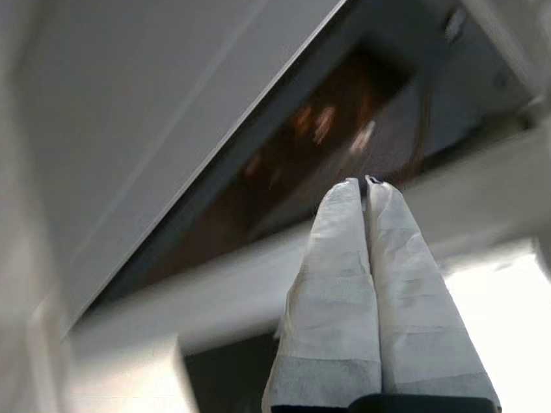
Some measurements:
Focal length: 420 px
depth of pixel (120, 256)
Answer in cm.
Pixel (120, 256) has a depth from the camera of 29.8 cm.
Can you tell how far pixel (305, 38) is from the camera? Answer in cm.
The estimated depth of pixel (305, 38) from the camera is 18.7 cm.
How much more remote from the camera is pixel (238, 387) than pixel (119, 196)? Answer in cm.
Measured from the camera, pixel (238, 387) sits behind pixel (119, 196) by 31.8 cm.
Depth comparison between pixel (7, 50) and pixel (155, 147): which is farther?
Between pixel (7, 50) and pixel (155, 147), the object deeper in the scene is pixel (7, 50).
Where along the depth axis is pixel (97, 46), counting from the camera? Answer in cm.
The estimated depth of pixel (97, 46) from the camera is 35.1 cm.
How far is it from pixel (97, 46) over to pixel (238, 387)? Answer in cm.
The real-world distance between pixel (97, 46) and pixel (238, 387) is approximately 48.7 cm.
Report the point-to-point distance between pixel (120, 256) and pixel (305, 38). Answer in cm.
As the crow flies, pixel (120, 256) to pixel (305, 38) is 19.6 cm.
